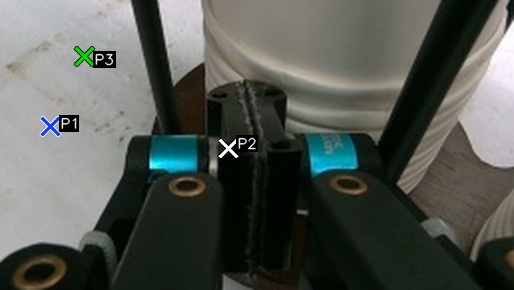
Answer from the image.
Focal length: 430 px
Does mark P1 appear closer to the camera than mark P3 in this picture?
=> Yes
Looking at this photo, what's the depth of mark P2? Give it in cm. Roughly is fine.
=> 8 cm
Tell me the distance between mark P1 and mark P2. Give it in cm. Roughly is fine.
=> 11 cm
